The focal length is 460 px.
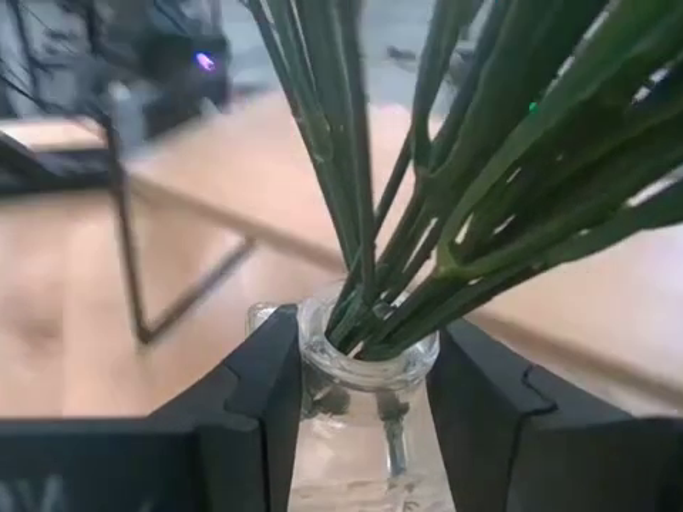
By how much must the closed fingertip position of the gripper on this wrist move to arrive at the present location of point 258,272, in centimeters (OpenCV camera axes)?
(-7.7, -0.4, 29.1)

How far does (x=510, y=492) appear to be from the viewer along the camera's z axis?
0.206 feet

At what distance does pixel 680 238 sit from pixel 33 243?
469mm

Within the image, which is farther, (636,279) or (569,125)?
(636,279)

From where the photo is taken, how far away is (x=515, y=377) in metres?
0.074

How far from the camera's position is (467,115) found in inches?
2.48

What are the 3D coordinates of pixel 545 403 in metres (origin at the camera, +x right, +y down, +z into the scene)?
(0.029, 0.021, 0.067)

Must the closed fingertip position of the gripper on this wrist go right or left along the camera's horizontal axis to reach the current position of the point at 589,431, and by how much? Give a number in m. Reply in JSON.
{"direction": "right", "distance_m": 0.023}

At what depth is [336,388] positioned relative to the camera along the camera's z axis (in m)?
0.093

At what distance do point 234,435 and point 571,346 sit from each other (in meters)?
0.169

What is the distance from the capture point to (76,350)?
0.308 m

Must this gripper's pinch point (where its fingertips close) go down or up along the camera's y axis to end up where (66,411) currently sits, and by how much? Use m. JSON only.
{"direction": "down", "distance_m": 0.078}

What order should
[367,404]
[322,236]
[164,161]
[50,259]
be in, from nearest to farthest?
1. [367,404]
2. [322,236]
3. [164,161]
4. [50,259]

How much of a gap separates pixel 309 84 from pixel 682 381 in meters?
0.182

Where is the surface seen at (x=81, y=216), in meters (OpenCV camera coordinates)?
(-0.248, -0.037, 0.422)

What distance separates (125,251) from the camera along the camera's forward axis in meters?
0.283

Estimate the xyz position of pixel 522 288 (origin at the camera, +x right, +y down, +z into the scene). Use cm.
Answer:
(7.8, 1.4, 20.4)

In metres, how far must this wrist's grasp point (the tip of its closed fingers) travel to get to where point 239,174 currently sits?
0.163

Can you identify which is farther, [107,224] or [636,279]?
[107,224]

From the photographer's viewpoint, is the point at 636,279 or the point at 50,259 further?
the point at 50,259

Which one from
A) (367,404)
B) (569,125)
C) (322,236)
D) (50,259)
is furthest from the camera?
(50,259)

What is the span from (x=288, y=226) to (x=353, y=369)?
0.131 metres

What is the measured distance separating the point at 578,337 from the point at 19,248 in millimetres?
418

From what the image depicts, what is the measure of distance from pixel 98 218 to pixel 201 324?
0.565 ft

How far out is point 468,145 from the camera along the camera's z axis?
0.213ft

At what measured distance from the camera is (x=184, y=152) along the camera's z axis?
260 millimetres

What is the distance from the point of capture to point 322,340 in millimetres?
97
